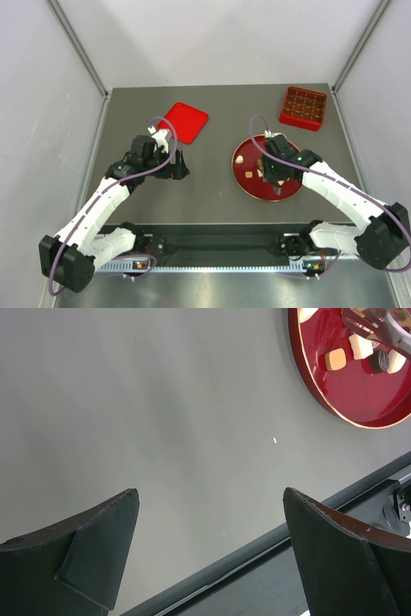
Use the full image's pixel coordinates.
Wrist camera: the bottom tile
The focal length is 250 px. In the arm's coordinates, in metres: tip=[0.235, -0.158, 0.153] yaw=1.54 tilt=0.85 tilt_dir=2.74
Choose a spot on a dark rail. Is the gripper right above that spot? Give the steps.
Dark rail: pixel (256, 552)
Spot straight below the gripper: (163, 468)
Error right in the picture ≈ 0.134 m
Error up in the picture ≈ -0.127 m
Picture right, in the arm's axes = (cos(yaw), sin(yaw)) = (cos(1.54), sin(1.54)) = (0.031, 1.000)
Picture up, in the arm's axes = (-sin(yaw), cos(yaw)) = (-1.000, 0.031)
Move = error right × picture right + error up × picture up = 0.134 × (0.031, 1.000) + (-0.127) × (-1.000, 0.031) = (0.131, 0.130) m
New position = tip + move = (0.235, -0.158) + (0.131, 0.130) = (0.366, -0.028) m
Distance to move = √(0.131² + 0.130²) = 0.185 m
Lined up (within 0.02 m)? 0.185 ≥ 0.02, so no
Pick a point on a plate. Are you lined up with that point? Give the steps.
Plate: pixel (359, 411)
Spot straight below the gripper: (163, 468)
Error right in the picture ≈ 0.299 m
Error up in the picture ≈ 0.075 m
Picture right, in the arm's axes = (cos(yaw), sin(yaw)) = (cos(1.54), sin(1.54)) = (0.031, 1.000)
Picture up, in the arm's axes = (-sin(yaw), cos(yaw)) = (-1.000, 0.031)
Move = error right × picture right + error up × picture up = 0.299 × (0.031, 1.000) + 0.075 × (-1.000, 0.031) = (-0.066, 0.301) m
New position = tip + move = (0.235, -0.158) + (-0.066, 0.301) = (0.169, 0.143) m
Distance to move = √((-0.066)² + 0.301²) = 0.308 m
Lined up (within 0.02 m)? 0.308 ≥ 0.02, so no
